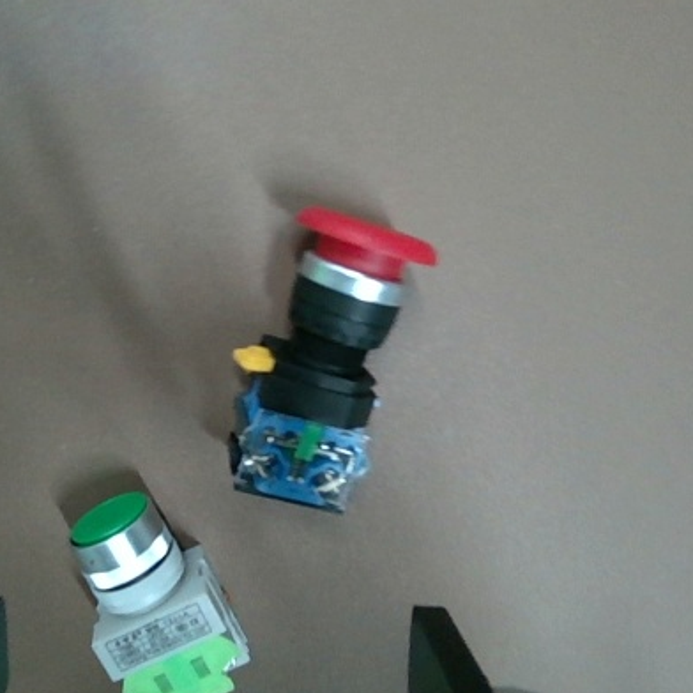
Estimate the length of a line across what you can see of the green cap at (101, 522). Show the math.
Real size ≈ 2.4 cm
Opposite edges: (72, 539), (148, 497)
Size in the image = √((148 − 72)² + (539 − 497)²) = 87 px
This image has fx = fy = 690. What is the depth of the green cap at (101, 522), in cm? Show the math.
Depth = focal length × real size ÷ size in the image = 690 × 2.4 ÷ 87 = 19.0 cm
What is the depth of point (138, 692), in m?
0.20
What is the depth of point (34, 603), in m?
0.22
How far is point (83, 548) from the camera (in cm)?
18.6
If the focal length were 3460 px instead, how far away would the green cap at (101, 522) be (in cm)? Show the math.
Depth = focal length × real size ÷ size in the image = 3460 × 2.4 ÷ 87 = 95.4 cm
